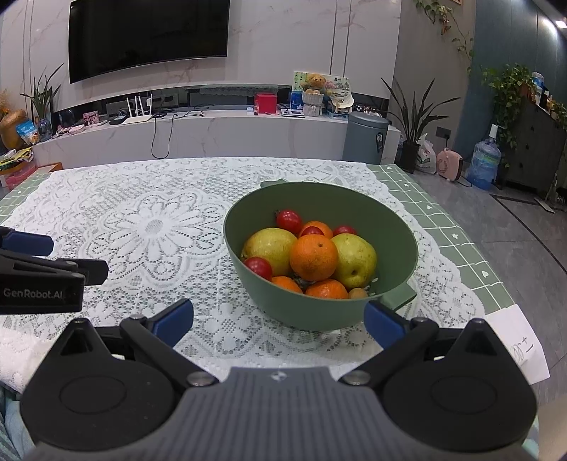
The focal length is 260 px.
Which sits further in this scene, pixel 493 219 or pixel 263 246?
pixel 493 219

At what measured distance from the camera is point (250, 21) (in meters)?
1.298

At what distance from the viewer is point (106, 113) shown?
1.561 metres

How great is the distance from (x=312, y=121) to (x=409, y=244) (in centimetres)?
148.5

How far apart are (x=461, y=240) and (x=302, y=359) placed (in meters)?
0.372

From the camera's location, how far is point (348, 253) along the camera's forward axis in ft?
0.878

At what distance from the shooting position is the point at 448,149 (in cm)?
175.1

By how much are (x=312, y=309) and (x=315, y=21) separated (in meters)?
1.903

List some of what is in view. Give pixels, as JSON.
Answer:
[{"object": "paper slip", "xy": [525, 348]}]

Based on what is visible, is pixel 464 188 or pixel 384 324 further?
pixel 464 188

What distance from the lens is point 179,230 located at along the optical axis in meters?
0.374

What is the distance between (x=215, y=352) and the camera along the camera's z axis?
22.9cm

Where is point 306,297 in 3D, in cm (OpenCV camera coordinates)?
(2.0, 4.2, 18.7)

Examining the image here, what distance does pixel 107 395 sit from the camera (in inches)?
1.66

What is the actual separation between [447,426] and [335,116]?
1832 mm

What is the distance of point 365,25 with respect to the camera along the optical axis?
134.5 cm

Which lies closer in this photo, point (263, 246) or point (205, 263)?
point (263, 246)

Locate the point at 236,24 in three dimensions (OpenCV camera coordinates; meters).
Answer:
(-0.280, -1.401, 1.301)
